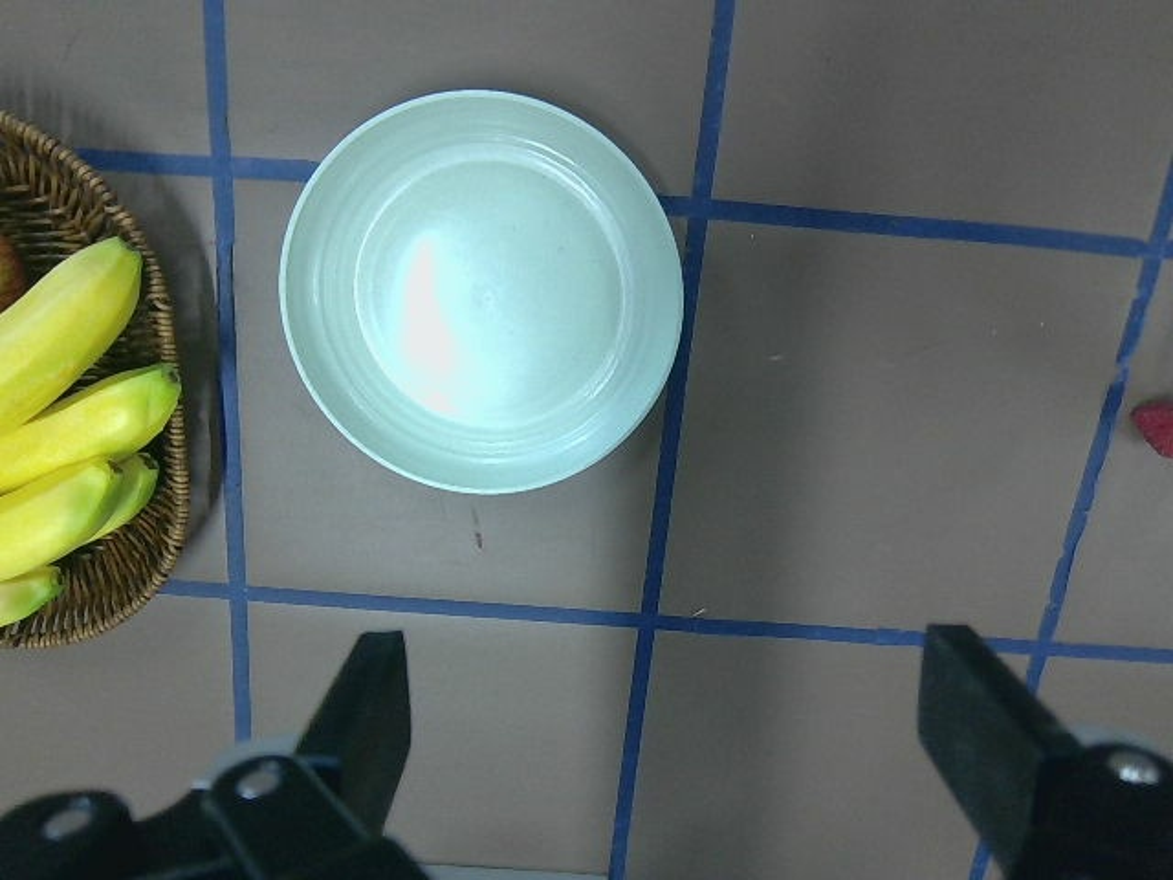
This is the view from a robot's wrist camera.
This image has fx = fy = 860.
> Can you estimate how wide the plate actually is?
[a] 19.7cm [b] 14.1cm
[a]
